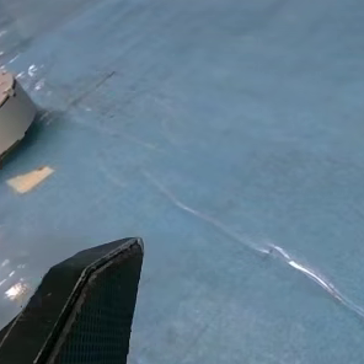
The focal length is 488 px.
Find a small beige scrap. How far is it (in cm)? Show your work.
Location: (29, 175)
Edge pixels: (12, 188), (51, 168)
Apparent span = √((51 - 12)² + (188 - 168)²) = 44 px
Real span ≈ 2.9 cm
Distance = focal length × real span / apparent span = 488 × 2.9 / 44 = 32.2 cm
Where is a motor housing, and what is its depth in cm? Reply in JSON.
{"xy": [3, 130], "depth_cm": 34.0}
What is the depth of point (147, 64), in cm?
39.7
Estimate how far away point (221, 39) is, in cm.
39.1
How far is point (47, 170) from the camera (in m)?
0.32
